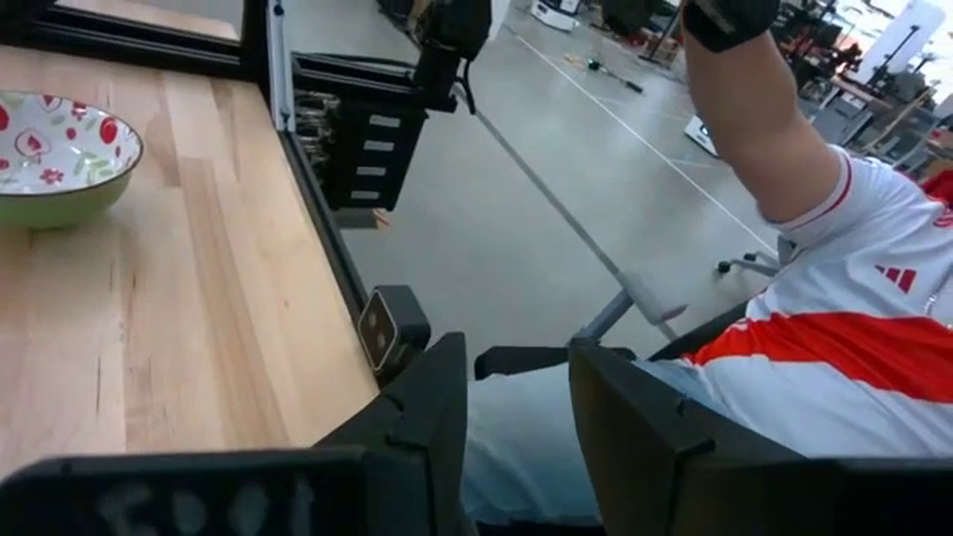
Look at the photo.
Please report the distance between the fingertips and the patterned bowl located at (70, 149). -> 40.2 centimeters
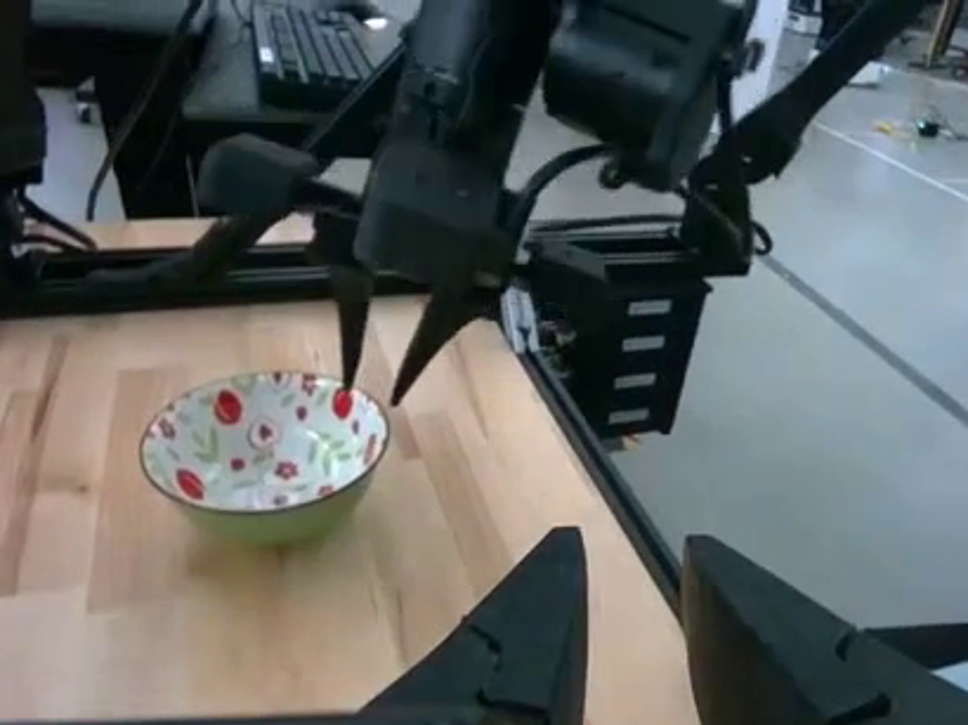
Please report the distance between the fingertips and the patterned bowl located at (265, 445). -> 37.3 centimeters
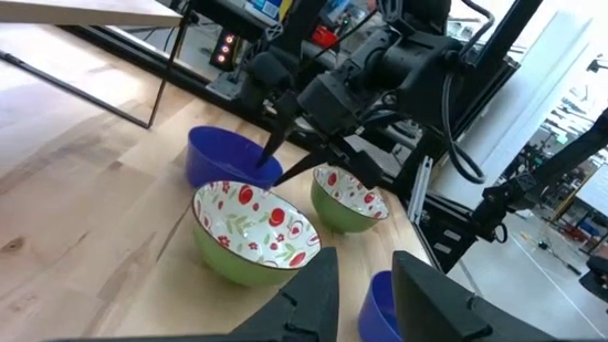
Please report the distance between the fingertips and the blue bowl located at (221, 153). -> 38.8 centimeters
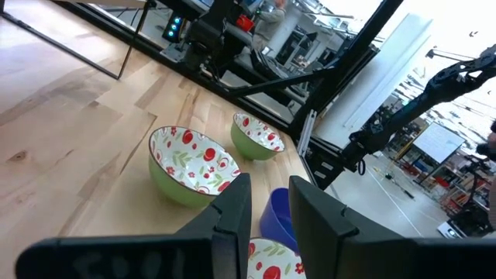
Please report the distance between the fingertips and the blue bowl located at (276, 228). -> 21.4 centimeters
